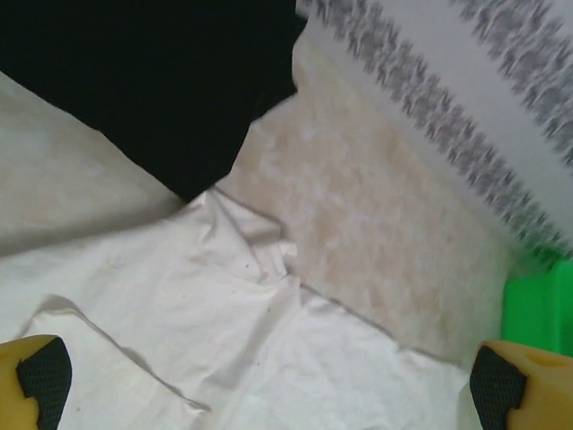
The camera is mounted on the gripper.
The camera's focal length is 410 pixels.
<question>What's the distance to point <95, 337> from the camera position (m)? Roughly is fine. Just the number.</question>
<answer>0.32</answer>
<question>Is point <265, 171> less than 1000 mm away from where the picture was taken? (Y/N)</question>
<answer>Y</answer>
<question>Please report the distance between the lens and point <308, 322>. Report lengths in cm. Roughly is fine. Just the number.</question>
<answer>46</answer>
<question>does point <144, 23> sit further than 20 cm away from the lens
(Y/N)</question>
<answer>Y</answer>
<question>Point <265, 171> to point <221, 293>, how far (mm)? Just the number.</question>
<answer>144</answer>
